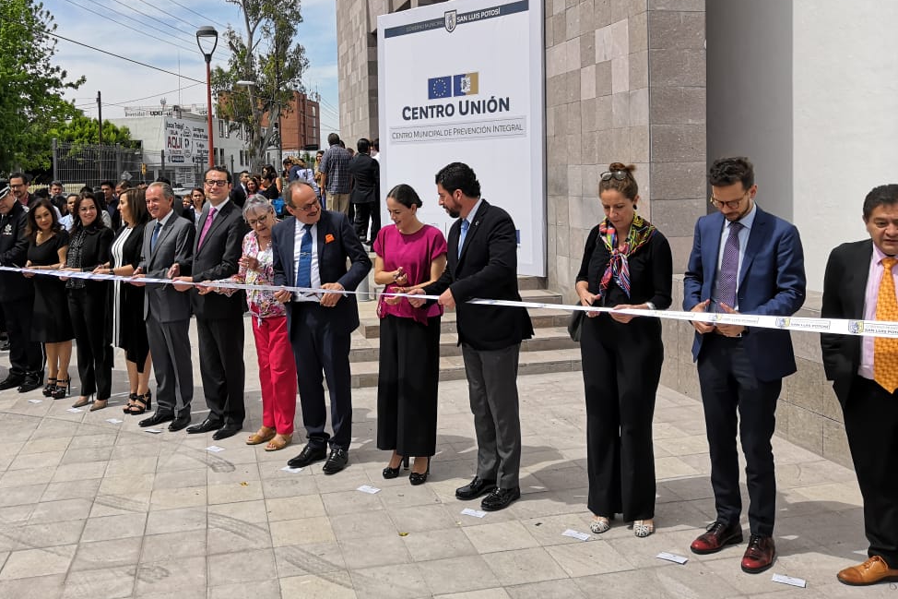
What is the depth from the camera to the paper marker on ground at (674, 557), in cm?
381.2
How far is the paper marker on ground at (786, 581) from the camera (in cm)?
355.7
